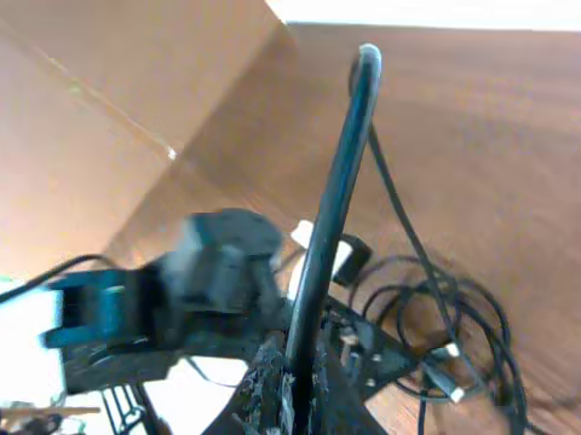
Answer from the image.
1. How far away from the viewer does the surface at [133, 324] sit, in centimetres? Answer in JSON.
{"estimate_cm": 27.2}
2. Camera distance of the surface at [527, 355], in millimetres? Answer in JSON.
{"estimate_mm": 334}
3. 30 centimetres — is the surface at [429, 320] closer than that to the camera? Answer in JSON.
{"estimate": false}
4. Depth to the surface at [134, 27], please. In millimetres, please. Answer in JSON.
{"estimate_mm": 784}
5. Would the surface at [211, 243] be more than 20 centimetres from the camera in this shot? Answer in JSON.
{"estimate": true}
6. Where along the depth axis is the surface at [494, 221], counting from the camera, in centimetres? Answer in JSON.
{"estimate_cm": 40.4}
